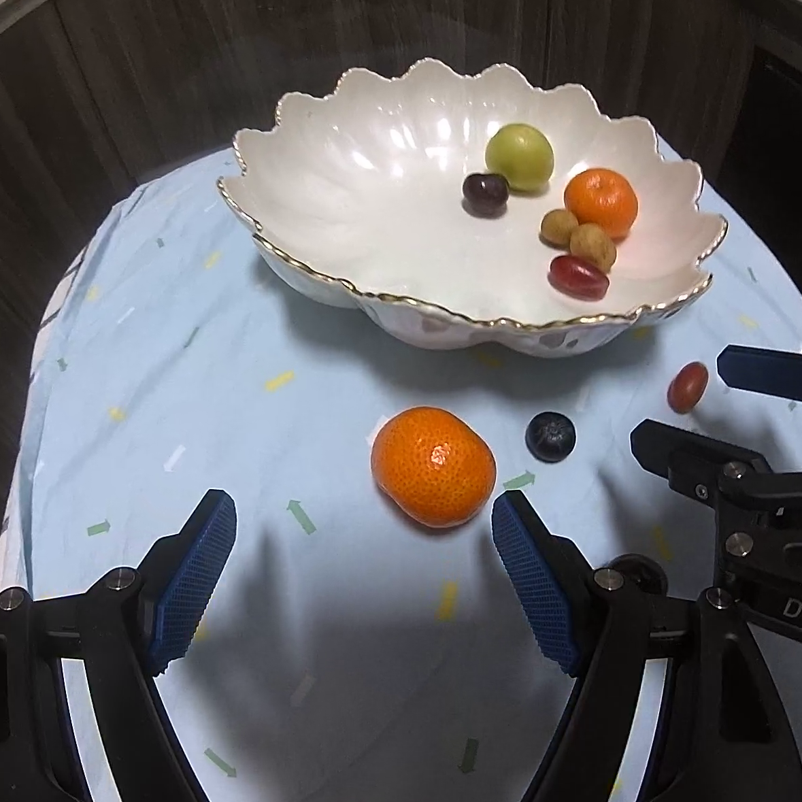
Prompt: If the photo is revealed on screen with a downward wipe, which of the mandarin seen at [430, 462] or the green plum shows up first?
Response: the green plum

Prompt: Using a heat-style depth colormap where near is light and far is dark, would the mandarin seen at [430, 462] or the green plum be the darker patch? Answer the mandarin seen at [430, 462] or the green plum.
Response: the green plum

